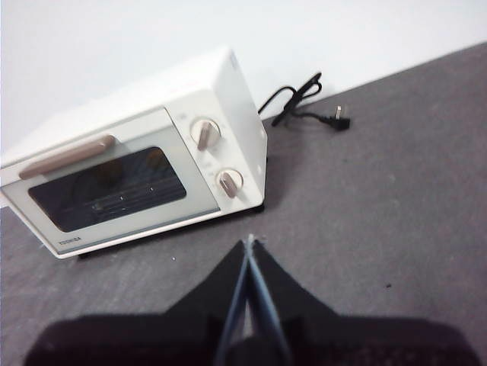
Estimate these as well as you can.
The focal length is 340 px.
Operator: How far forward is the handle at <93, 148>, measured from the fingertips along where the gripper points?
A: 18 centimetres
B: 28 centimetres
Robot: B
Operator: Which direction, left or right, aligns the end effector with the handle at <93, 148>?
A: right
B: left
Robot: B
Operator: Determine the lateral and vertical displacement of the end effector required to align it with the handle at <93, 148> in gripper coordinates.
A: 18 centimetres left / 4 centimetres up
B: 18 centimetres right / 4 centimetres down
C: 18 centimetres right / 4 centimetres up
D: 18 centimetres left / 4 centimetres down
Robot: D
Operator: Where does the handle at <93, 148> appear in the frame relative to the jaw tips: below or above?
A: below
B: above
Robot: B
